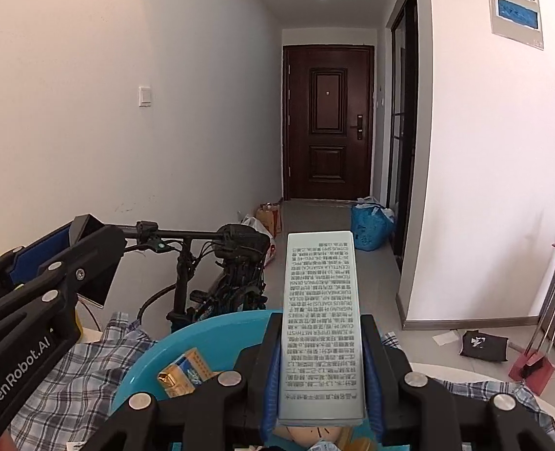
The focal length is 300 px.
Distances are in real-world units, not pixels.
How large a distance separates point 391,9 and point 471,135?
74.09 inches

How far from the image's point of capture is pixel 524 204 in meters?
1.162

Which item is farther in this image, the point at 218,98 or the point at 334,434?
the point at 218,98

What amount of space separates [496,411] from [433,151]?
1400 mm

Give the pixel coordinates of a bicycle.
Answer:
(222, 271)

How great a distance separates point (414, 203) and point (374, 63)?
9.204 feet

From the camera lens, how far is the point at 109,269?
0.146 meters

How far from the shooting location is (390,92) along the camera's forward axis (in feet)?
8.845

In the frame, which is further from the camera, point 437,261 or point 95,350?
point 437,261

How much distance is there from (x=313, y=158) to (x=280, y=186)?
59.7 centimetres

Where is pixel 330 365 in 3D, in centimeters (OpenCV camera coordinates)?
(1.7, 4.6, 9.1)

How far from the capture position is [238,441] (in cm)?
6.2

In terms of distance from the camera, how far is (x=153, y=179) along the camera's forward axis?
4.409ft

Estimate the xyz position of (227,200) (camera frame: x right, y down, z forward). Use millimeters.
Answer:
(-393, -193, 2303)

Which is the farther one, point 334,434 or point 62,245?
point 334,434

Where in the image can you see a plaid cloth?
(56, 383)

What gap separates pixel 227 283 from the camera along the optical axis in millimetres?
1267

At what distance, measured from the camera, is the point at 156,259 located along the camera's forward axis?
54.82 inches

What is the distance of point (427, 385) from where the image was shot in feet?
0.210

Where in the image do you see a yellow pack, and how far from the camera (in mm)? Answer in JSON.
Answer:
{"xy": [185, 373], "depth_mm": 330}
